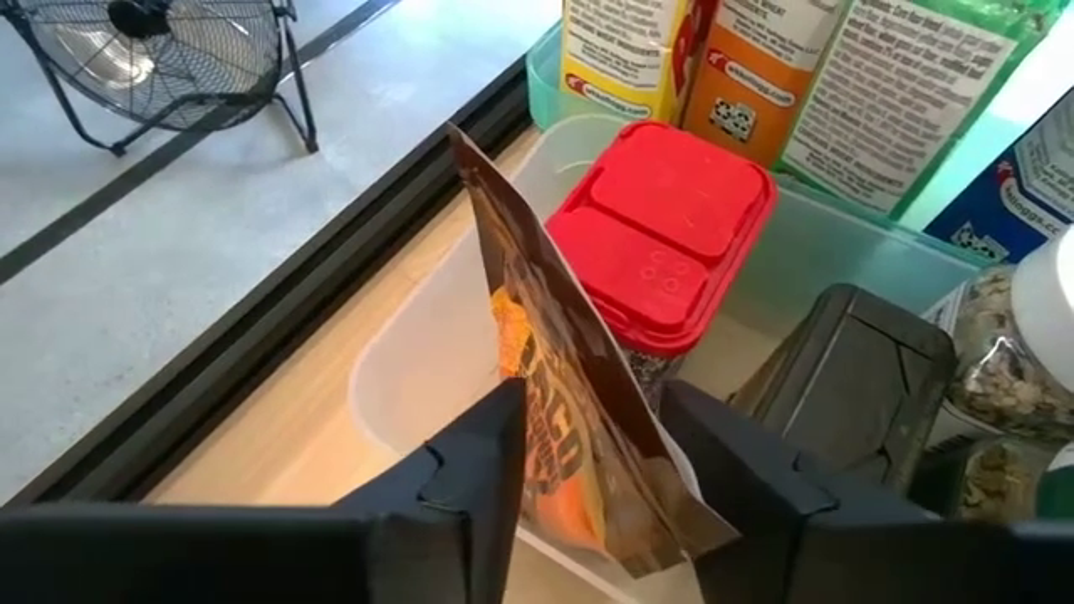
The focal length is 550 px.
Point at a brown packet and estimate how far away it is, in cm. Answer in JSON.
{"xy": [609, 500], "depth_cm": 9.1}
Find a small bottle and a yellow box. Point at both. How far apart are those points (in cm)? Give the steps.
Small bottle: pixel (1004, 316), depth: about 11.3 cm
Yellow box: pixel (631, 41), depth: about 16.9 cm
Offset across the image: about 11.0 cm
Depth offset = 16.9 - 11.3 = 5.6 cm
Distance = sqrt(offset across the image^2 + depth offset^2) = sqrt(11.0^2 + 5.6^2) = 12.3 cm
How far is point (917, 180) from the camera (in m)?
0.15
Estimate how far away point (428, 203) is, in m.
0.24
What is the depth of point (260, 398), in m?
0.20
